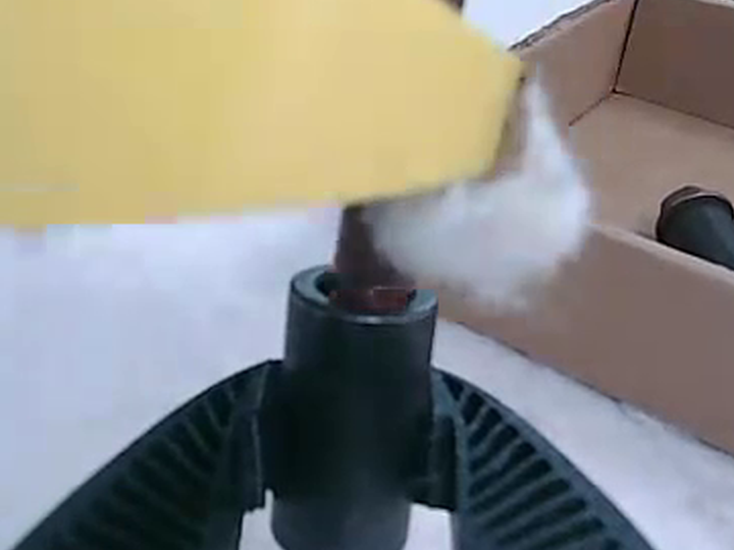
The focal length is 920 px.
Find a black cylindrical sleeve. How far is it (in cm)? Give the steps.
Position in the image: (349, 359)
Edges: (262, 410), (428, 427)
Size in the image = √((428 − 262)² + (427 − 410)²) = 167 px
Real size ≈ 2.1 cm
Depth = focal length × real size / size in the image = 920 × 2.1 / 167 = 11.6 cm
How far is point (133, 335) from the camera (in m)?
0.216
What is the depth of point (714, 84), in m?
0.306
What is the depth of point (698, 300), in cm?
17.4
